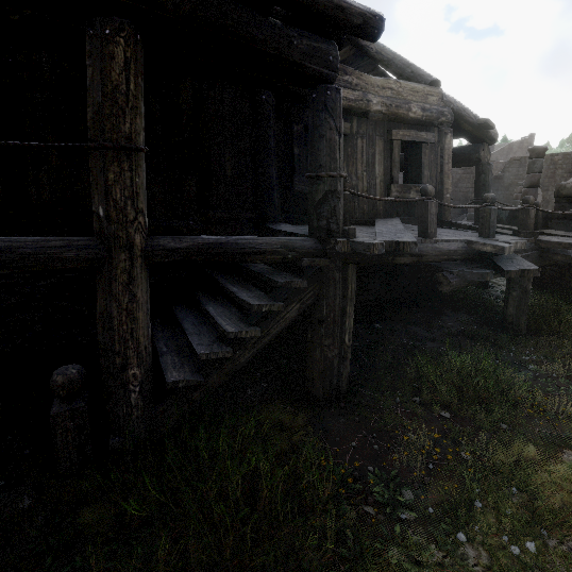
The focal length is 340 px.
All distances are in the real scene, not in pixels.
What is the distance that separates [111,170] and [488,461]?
14.6ft

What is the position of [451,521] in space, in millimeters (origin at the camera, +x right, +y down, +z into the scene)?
(1358, 1919, 2814)

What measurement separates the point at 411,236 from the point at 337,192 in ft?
4.02

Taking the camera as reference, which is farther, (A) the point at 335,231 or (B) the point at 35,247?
(A) the point at 335,231

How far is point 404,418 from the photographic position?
4211mm

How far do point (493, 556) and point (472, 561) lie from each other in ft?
0.58

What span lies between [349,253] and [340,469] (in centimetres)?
235

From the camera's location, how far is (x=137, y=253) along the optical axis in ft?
10.3

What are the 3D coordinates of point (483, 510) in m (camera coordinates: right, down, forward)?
(1.67, 1.89, 2.89)

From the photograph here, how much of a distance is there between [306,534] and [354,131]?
6.60m

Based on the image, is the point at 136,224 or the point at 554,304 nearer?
the point at 136,224

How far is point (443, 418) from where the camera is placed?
4225mm

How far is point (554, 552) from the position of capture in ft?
8.27

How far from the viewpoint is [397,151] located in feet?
23.6

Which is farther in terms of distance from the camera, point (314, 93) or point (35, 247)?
point (314, 93)

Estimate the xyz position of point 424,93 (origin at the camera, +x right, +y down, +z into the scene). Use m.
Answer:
(3.10, -4.31, 7.36)

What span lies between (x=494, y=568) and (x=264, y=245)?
326 centimetres

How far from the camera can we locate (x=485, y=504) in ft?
9.62

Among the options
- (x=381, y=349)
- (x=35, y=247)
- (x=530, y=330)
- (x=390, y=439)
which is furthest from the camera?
(x=530, y=330)

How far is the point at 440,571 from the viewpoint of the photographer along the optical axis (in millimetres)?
2437

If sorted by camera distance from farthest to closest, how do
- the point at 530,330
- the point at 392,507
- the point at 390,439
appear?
the point at 530,330
the point at 390,439
the point at 392,507

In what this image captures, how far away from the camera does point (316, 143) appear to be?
396 centimetres

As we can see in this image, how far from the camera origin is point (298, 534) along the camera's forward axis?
8.59ft
